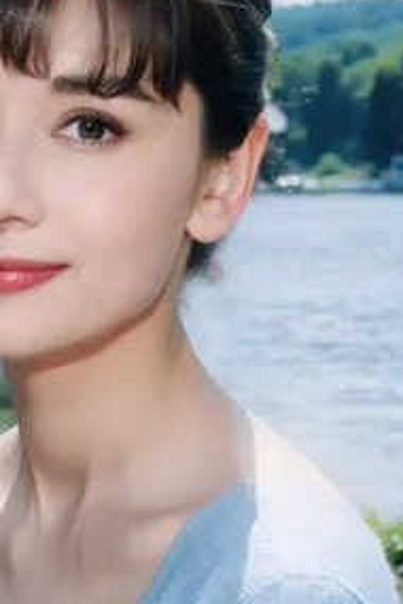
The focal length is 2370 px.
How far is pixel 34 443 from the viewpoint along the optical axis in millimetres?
2158

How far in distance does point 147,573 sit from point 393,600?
22cm

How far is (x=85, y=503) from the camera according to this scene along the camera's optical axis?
2.09 m

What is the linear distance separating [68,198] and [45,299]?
91mm

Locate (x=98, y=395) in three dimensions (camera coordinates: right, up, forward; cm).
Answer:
(-9, -8, 209)

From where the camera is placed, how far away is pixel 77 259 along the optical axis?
6.53 ft

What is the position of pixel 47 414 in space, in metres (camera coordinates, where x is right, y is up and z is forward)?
(-0.14, -0.10, 2.12)

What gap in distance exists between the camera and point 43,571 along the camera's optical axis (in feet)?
6.90

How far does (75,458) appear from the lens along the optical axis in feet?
6.95

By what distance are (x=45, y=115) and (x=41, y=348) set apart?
7.8 inches

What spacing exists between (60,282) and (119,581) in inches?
10.1

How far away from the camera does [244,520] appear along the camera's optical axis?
1.88 metres

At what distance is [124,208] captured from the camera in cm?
199

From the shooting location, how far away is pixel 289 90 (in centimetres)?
256

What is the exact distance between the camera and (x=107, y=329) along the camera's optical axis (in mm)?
2033

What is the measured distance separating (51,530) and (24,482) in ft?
0.31

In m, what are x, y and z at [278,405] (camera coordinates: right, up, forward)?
(0.74, -1.00, 22.84)

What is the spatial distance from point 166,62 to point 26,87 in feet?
0.39
